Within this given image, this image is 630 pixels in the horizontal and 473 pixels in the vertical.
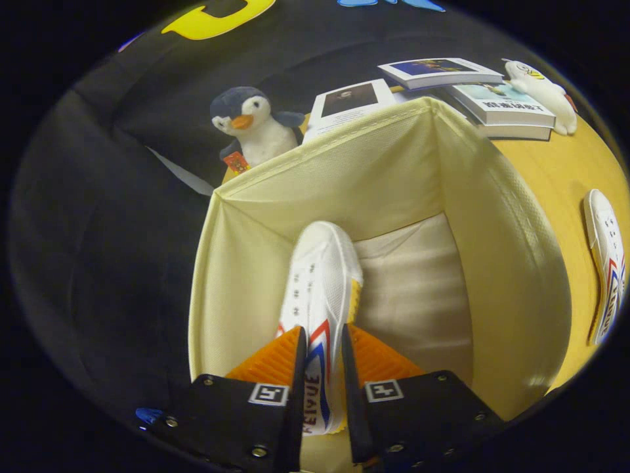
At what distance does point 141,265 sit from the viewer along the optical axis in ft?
1.857

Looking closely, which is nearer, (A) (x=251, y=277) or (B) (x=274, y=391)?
(B) (x=274, y=391)

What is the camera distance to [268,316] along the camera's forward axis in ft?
0.601

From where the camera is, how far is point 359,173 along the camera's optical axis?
157 millimetres

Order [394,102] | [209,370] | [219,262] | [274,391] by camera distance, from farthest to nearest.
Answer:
[394,102] → [219,262] → [209,370] → [274,391]

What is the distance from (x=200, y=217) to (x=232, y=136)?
390 millimetres

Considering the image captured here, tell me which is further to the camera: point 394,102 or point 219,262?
point 394,102

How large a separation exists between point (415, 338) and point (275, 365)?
176 mm

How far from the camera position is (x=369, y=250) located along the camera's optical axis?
25.4 cm

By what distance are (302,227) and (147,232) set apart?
69.8 cm

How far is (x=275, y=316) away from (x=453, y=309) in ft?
0.601

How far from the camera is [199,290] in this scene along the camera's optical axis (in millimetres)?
135

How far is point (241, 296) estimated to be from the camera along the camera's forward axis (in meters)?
0.167

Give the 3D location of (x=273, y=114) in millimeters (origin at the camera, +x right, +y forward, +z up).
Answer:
(-71, 305, 236)

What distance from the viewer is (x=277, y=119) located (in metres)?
0.314

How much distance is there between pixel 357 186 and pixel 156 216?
2.555 feet

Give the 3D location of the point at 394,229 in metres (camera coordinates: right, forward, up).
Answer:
(0.093, 0.241, 0.010)

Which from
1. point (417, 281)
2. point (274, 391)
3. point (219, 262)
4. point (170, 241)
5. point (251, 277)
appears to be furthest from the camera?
point (170, 241)

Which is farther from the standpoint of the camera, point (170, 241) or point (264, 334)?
point (170, 241)

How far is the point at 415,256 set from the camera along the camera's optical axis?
0.222 m

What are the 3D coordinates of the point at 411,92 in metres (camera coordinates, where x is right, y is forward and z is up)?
(0.193, 0.310, 0.340)

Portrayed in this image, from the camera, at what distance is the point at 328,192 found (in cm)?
17.8

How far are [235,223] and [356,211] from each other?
0.377 feet
